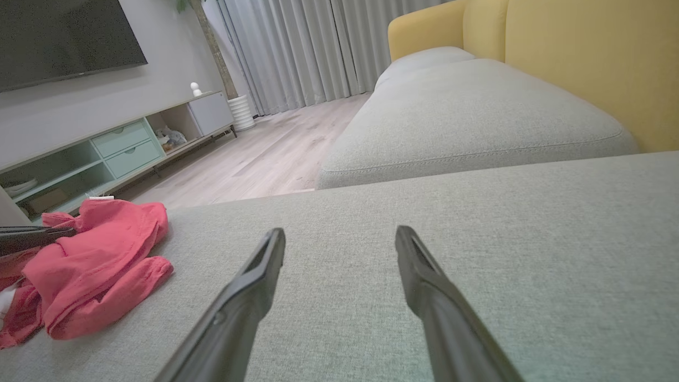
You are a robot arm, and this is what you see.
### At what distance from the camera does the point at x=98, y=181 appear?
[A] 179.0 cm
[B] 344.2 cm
A

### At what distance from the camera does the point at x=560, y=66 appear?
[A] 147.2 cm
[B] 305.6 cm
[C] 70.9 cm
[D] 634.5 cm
C

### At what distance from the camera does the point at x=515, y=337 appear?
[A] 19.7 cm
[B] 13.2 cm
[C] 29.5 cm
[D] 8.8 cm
B

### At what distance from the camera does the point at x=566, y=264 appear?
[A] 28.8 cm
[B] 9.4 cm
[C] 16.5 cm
C

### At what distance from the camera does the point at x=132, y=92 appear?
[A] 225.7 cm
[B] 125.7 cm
A

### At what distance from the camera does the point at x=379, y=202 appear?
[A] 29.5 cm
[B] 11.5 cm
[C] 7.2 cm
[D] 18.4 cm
A

